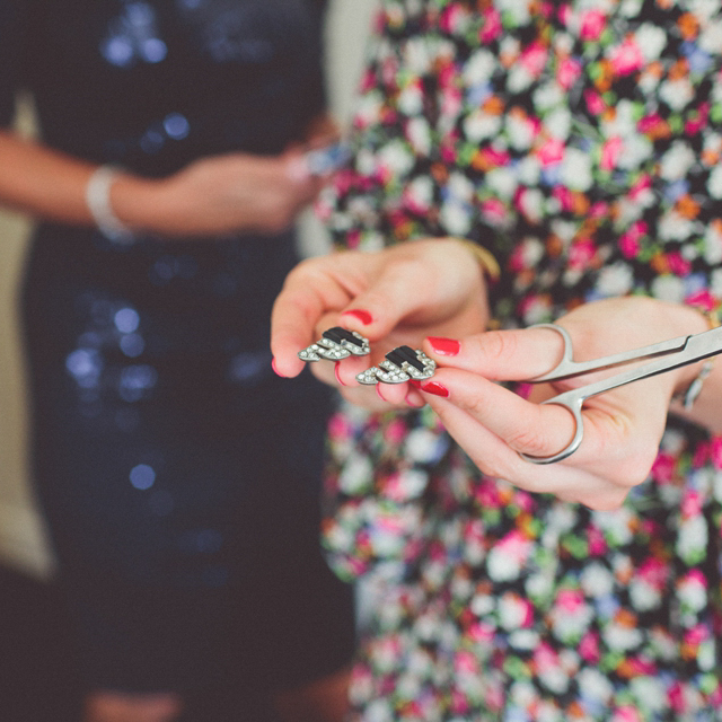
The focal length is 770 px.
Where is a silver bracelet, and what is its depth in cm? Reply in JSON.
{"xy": [105, 205], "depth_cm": 57.2}
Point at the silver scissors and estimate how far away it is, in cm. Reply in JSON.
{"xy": [696, 349], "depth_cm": 29.0}
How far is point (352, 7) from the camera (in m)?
0.68
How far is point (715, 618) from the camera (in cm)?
38.5
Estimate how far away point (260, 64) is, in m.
0.59
